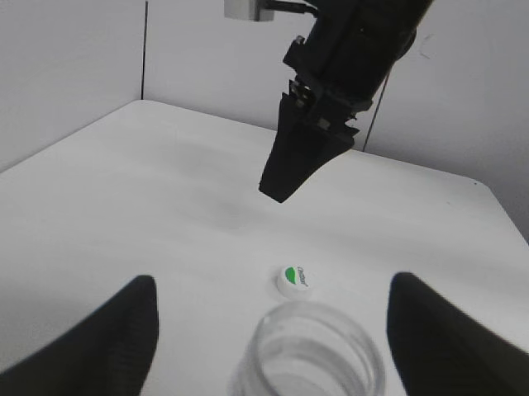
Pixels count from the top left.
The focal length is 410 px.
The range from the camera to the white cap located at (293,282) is 35 centimetres.
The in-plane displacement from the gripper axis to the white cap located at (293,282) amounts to 2 centimetres right and 13 centimetres down.
